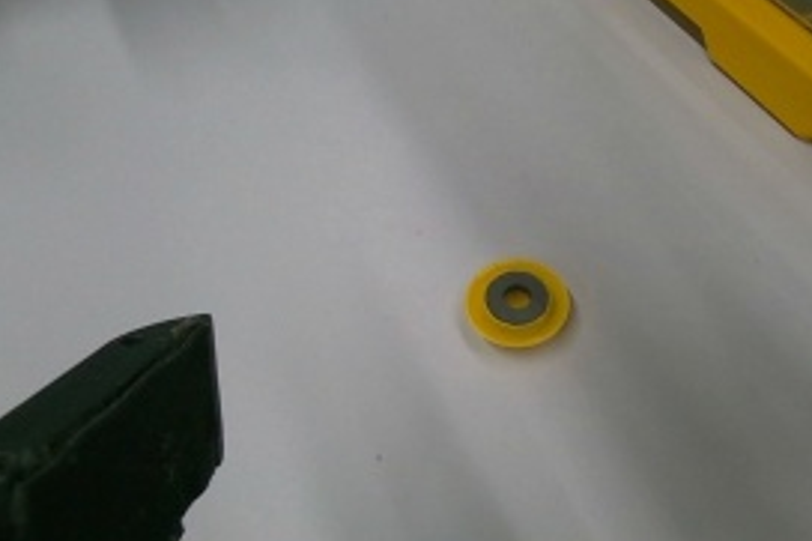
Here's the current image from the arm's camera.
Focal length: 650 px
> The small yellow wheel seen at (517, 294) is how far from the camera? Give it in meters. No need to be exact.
0.19 m
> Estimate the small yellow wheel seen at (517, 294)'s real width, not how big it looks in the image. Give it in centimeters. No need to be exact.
3 cm
